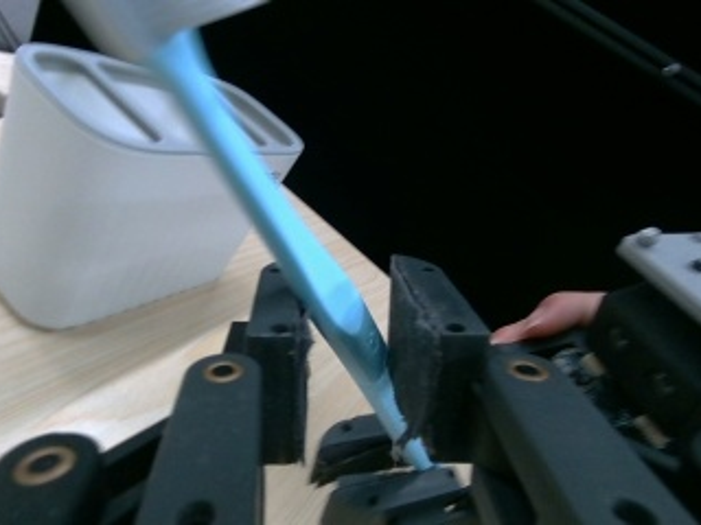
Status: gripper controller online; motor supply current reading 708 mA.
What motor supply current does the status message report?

708 mA

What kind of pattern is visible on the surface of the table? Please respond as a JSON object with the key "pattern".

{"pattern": "wood grain"}

From where the camera stands, is the point at (207, 165) or the point at (200, 407) closer?

The point at (200, 407).

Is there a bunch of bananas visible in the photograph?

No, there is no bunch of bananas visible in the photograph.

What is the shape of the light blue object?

The light blue object is long and slender, like a rod.

How long would a straight line from the point at (577, 261) to the spot near (285, 230) be? [centimetres]

Approximately 74.2 cm.

If you measured from the camera, would the spot near (285, 230) or the point at (121, 337) be closer?

The spot near (285, 230).

